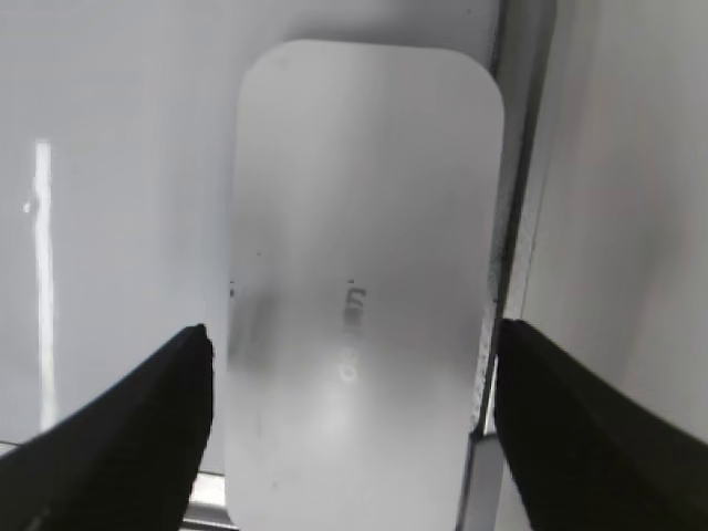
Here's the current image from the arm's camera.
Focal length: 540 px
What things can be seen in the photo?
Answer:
A pale rounded rectangular object with small faint lettering, smooth pale surfaces around it, and two dark gripper fingers.
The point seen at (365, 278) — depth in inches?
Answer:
5.3 in
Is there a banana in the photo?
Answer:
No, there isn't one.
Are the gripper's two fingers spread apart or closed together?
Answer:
Spread apart.
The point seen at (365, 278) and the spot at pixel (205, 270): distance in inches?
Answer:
2.3 in
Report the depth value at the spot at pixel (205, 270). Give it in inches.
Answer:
6.6 in
